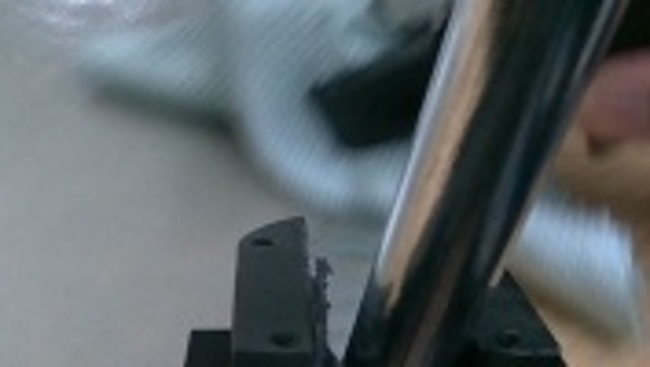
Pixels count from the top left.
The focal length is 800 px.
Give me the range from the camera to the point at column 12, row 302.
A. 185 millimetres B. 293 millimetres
A
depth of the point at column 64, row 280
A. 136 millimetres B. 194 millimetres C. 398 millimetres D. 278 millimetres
B
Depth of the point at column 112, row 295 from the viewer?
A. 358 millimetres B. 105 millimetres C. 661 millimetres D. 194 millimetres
D
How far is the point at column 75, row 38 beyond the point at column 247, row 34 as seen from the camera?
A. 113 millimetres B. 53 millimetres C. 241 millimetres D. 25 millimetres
B
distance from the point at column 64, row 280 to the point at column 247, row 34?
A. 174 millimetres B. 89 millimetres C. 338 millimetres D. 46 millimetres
B
